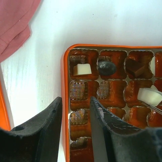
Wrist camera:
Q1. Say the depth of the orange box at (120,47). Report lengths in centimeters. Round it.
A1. 20

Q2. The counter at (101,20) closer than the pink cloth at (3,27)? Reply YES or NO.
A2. NO

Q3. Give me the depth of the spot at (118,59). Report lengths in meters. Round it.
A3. 0.23

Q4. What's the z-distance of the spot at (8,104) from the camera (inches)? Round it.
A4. 9

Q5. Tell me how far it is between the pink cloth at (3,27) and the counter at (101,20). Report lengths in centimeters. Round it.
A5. 15

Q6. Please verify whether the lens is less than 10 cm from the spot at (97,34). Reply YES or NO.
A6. NO

